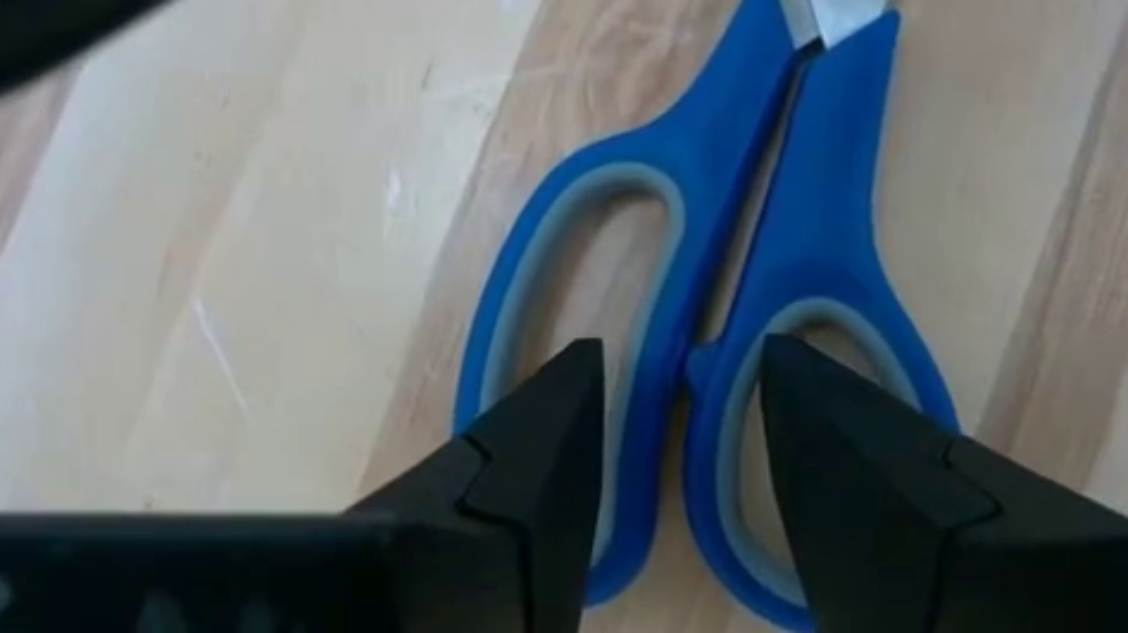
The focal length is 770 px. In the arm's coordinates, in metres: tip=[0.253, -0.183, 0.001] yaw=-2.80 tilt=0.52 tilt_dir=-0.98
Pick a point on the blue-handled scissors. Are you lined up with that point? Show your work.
Blue-handled scissors: at (767, 258)
Spot straight below the gripper: (691, 376)
Offset right in the picture: about 0.013 m
Offset up in the picture: about 0.018 m
Picture right, in the arm's axes = (cos(yaw), sin(yaw)) = (cos(-2.80), sin(-2.80)) = (-0.942, -0.335)
Picture up, in the arm's axes = (-sin(yaw), cos(yaw)) = (0.335, -0.942)
Move = offset right * picture right + offset up * picture up = 0.013 * (-0.942, -0.335) + 0.018 * (0.335, -0.942) = (-0.006, -0.021) m
Goal = tip + move = (0.253, -0.183) + (-0.006, -0.021) = (0.247, -0.204) m
Distance to move = sqrt((-0.006)^2 + (-0.021)^2) = 0.022 m
Lined up (within 0.02 m)? 0.022 >= 0.02, so no
